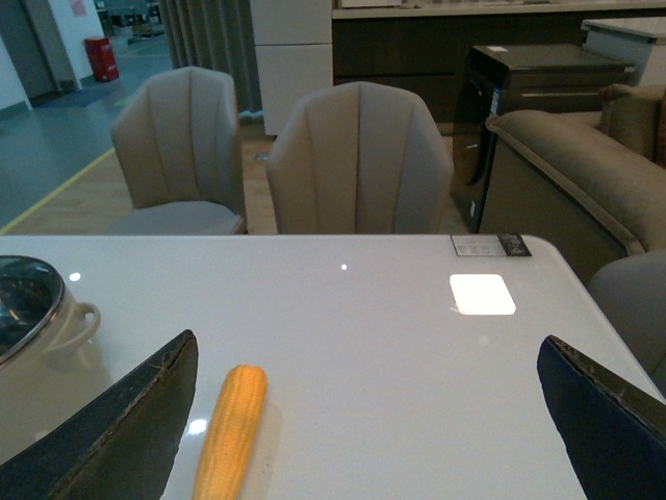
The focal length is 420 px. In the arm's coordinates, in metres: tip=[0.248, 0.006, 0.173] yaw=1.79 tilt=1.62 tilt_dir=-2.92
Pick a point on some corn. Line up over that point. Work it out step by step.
Corn: at (236, 416)
Where the gripper would land: below the image
Gap right in the image ≈ -0.114 m
Gap up in the image ≈ 0.218 m
Image right, in the arm's axes = (cos(yaw), sin(yaw)) = (cos(1.79), sin(1.79)) = (-0.217, 0.976)
Image up, in the arm's axes = (-sin(yaw), cos(yaw)) = (-0.976, -0.217)
Move = gap right × image right + gap up × image up = -0.114 × (-0.217, 0.976) + 0.218 × (-0.976, -0.217) = (-0.188, -0.159) m
Goal = tip + move = (0.248, 0.006) + (-0.188, -0.159) = (0.060, -0.153) m
Distance to move = √((-0.188)² + (-0.159)²) = 0.246 m
Lined up before the move (within 0.02 m)? 0.246 ≥ 0.02, so no
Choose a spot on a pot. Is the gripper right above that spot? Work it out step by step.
Pot: at (52, 372)
Where the gripper would land: below the image
Gap right in the image ≈ -0.291 m
Gap up in the image ≈ 0.228 m
Image right, in the arm's axes = (cos(yaw), sin(yaw)) = (cos(1.79), sin(1.79)) = (-0.217, 0.976)
Image up, in the arm's axes = (-sin(yaw), cos(yaw)) = (-0.976, -0.217)
Move = gap right × image right + gap up × image up = -0.291 × (-0.217, 0.976) + 0.228 × (-0.976, -0.217) = (-0.159, -0.333) m
Goal = tip + move = (0.248, 0.006) + (-0.159, -0.333) = (0.089, -0.327) m
Distance to move = √((-0.159)² + (-0.333)²) = 0.369 m
Lined up (within 0.02 m)? 0.369 ≥ 0.02, so no
